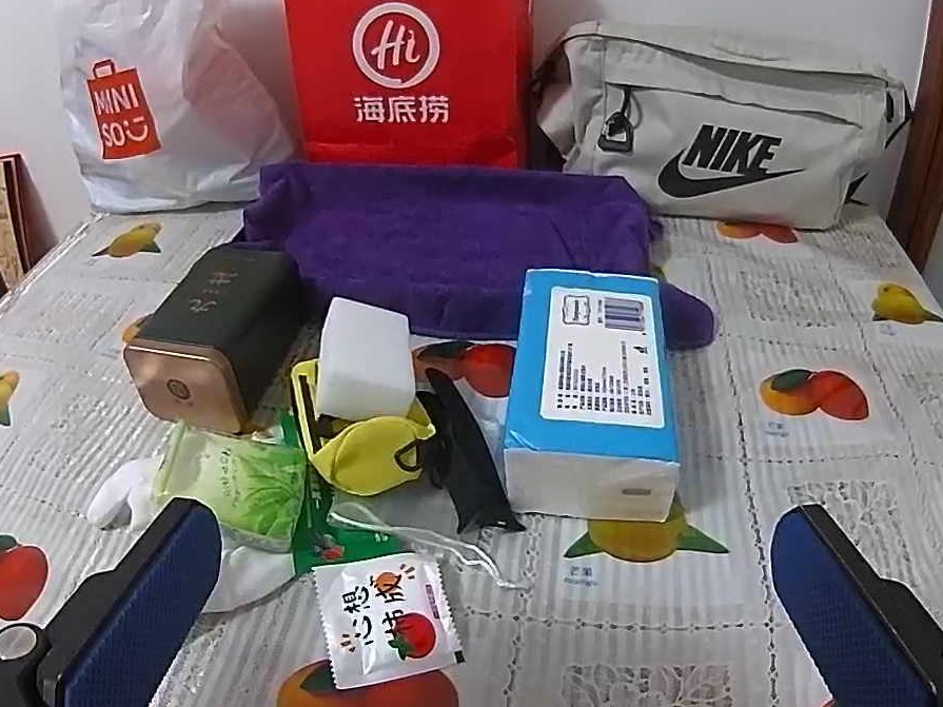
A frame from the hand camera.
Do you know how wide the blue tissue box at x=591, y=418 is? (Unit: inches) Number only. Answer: 3.4
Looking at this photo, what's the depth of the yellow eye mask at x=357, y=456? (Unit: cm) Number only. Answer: 32.8
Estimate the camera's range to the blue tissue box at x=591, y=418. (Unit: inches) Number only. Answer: 12.7
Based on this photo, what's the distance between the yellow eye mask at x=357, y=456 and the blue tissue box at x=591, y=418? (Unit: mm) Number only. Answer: 122
